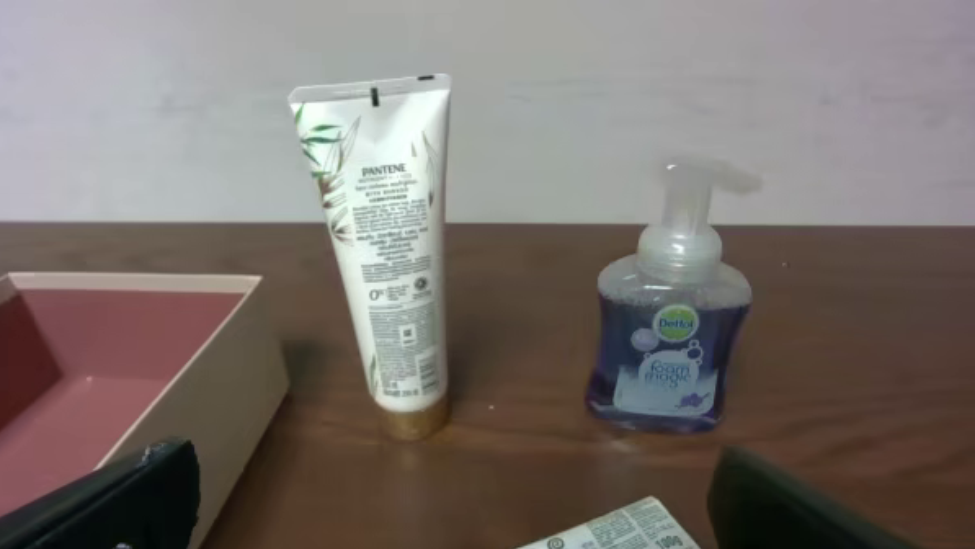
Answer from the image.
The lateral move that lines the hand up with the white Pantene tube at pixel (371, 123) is 3.7 centimetres left.
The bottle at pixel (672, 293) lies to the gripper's right.
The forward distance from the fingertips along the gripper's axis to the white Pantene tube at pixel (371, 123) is 18.8 centimetres.
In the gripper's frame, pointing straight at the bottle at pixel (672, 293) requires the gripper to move down.
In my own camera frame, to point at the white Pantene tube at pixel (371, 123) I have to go up.
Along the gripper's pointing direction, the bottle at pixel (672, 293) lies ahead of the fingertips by 18.2 centimetres.
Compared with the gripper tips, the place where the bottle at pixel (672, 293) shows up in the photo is higher.
